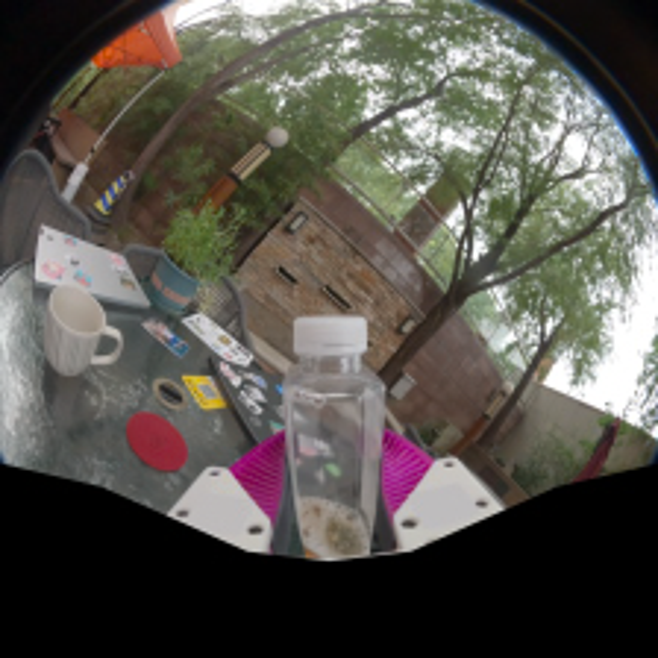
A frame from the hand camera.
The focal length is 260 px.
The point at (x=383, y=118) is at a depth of 8.1 feet.
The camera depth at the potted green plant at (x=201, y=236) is 1.6 feet.
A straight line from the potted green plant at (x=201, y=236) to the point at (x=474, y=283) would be 12.6 feet long.
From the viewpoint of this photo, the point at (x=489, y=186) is 9.6 feet away.
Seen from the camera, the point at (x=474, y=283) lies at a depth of 11.2 feet.
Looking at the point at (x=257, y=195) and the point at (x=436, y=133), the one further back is the point at (x=436, y=133).
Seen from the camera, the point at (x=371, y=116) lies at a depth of 8.0 feet.
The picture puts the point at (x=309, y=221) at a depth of 9.4 feet.
